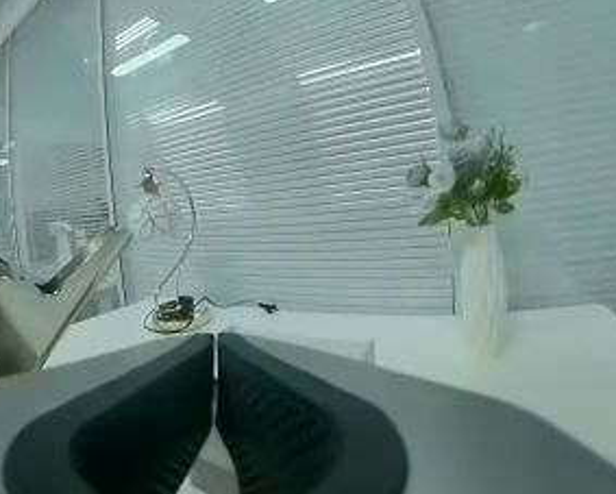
What's the z-distance of pixel (294, 186) from the camera?
[A] 2348 millimetres
[B] 812 millimetres
[C] 1157 millimetres
[D] 1648 millimetres
Answer:
[B]
I need the actual distance from pixel (488, 101) to pixel (92, 88), not the on-screen one.
[A] 1345 millimetres
[B] 2460 millimetres
Answer:
[A]
How far does pixel (233, 90) lie from the point of view of this shot?
[A] 809 millimetres
[B] 2081 millimetres
[C] 3337 millimetres
[D] 1298 millimetres
Answer:
[A]
For this photo, is pixel (236, 51) or pixel (488, 101) closer to the camera?
[A] pixel (488, 101)
[B] pixel (236, 51)
Answer:
[A]
What distance separates pixel (92, 88) from the camera?
[A] 2729 millimetres
[B] 1019 millimetres
[C] 623 millimetres
[D] 1668 millimetres
Answer:
[B]
Checking: how far is pixel (340, 175) from my camera right now?
[A] 765 millimetres
[B] 178 millimetres
[C] 86 millimetres
[D] 370 millimetres
Answer:
[A]
If I'm looking through this camera, how far away is pixel (421, 57)?
[A] 1103 millimetres
[B] 640 millimetres
Answer:
[B]
